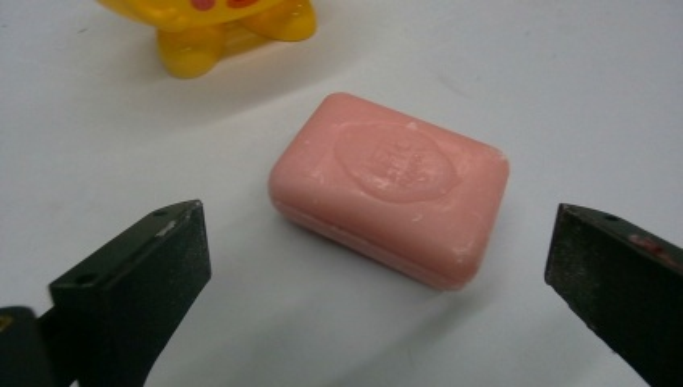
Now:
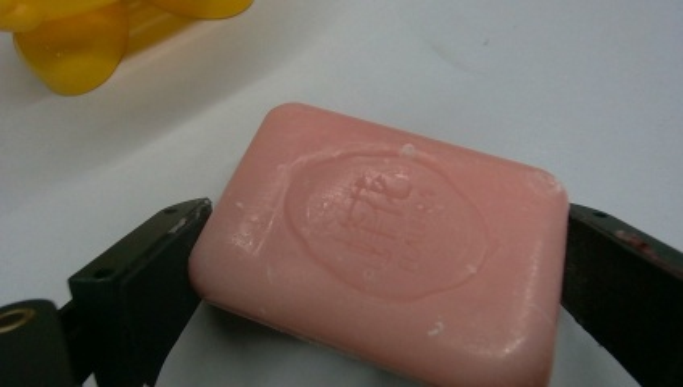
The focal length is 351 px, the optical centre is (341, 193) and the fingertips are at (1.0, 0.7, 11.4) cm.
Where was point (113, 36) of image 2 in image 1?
[216, 43]
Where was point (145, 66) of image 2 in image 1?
[235, 67]
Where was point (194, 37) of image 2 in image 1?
[270, 51]
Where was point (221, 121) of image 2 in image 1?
[285, 107]
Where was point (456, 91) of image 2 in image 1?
[452, 107]
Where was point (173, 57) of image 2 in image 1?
[254, 62]
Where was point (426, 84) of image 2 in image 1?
[431, 101]
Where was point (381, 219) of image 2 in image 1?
[392, 159]
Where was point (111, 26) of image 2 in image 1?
[217, 37]
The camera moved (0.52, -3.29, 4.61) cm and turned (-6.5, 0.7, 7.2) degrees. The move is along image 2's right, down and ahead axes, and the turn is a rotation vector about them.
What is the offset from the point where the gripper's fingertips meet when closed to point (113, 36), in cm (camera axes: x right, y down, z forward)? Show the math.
Same point in image 1: (216, 43)
Lens distortion: small
Without the rotation = (216, 43) rotated by (6.5, -0.7, -7.2) degrees = (183, 11)
Parallax in x = 183 - 113 = 70 px
Pixels from centre = 183 - 341 = -158 px
Depth = (focal length * move right - pixels from centre * move ahead) / parallax = (351 * 0.52 - (-158) * 4.61) / 70 = (182.52 - (-728.38)) / 70 = 910.9 / 70 = 13.0 cm
Right of the camera: about -8.6 cm
Down from the camera: about -5.9 cm
Offset = (right, down, depth) - fingertips = (-8.6, -5.9, 13.0) - (1.0, 0.7, 11.4) = (-9.6, -6.6, 1.6) cm
Would closing now pinch that exact spot? no
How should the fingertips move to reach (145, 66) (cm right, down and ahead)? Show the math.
Same point in image 1: (235, 67)
Lens distortion: small
Without the rotation = (235, 67) rotated by (6.5, -0.7, -7.2) degrees = (207, 35)
Parallax in x = 207 - 145 = 62 px
Pixels from centre = 207 - 341 = -134 px
Depth = (focal length * move right - pixels from centre * move ahead) / parallax = (351 * 0.52 - (-134) * 4.61) / 62 = (182.52 - (-617.74)) / 62 = 800.26 / 62 = 12.9 cm
Right of the camera = (x - centre x) * depth / focal length = (145 - 341) * 12.9 / 351 = -7.2 cm
Down from the camera = (y - centre y) * depth / focal length = (66 - 193) * 12.9 / 351 = -4.7 cm
Offset = (right, down, depth) - fingertips = (-7.2, -4.7, 12.9) - (1.0, 0.7, 11.4) = (-8.2, -5.4, 1.5) cm
Would closing now pinch that exact spot? no
